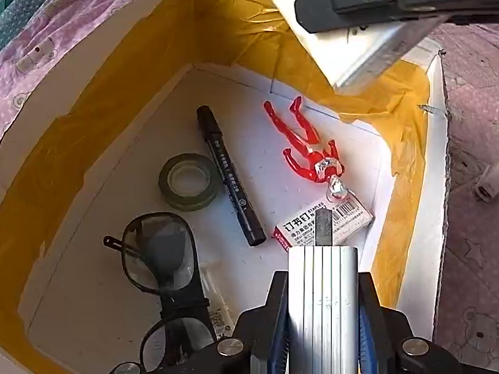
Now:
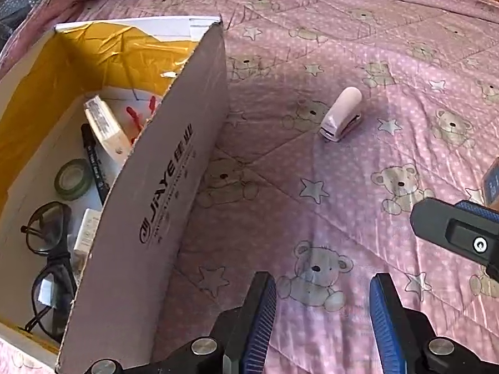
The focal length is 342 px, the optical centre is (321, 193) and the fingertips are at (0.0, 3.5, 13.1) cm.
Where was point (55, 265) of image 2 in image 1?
[186, 317]
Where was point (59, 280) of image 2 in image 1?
[184, 334]
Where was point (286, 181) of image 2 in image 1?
[452, 239]
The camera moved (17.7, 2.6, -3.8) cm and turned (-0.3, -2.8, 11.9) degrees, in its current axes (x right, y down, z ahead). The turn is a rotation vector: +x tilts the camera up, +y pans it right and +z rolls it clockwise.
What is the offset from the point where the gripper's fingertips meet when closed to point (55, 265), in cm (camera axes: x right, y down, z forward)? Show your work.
Match in image 1: (186, 317)
Lens distortion: too large to triangulate
Estimated depth ≈ 22.6 cm
Right of the camera ≈ -23.2 cm
Down from the camera ≈ 6.3 cm
From the fingertips = (right, down, depth) − fingertips = (-23.2, 6.3, 22.6) − (0.0, 3.5, 13.1) = (-23.2, 2.8, 9.5) cm
Between the fingers? no
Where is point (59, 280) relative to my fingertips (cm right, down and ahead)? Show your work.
Match in image 1: (184, 334)
Lens distortion: too large to triangulate
Estimated depth ≈ 23.2 cm
Right of the camera ≈ -23.4 cm
Down from the camera ≈ 7.8 cm
From the fingertips = (right, down, depth) − fingertips = (-23.4, 7.8, 23.2) − (0.0, 3.5, 13.1) = (-23.4, 4.3, 10.1) cm
Between the fingers? no
